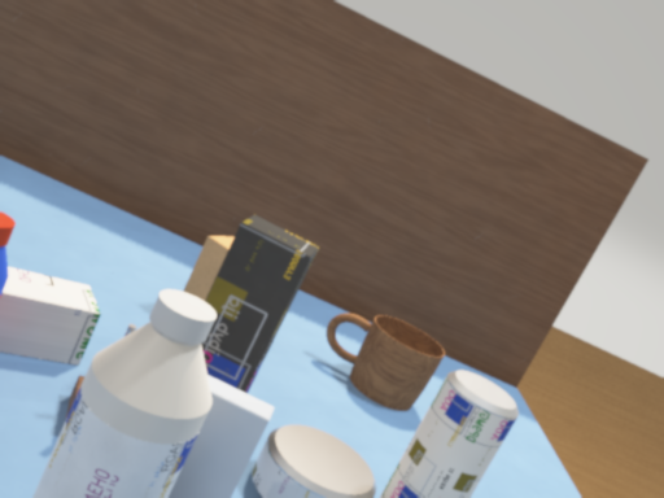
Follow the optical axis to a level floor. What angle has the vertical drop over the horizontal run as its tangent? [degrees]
13°

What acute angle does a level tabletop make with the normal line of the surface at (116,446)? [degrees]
0°

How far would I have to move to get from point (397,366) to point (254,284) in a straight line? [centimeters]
25.8 centimetres

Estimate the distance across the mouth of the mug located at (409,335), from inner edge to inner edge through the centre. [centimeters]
7.8 centimetres

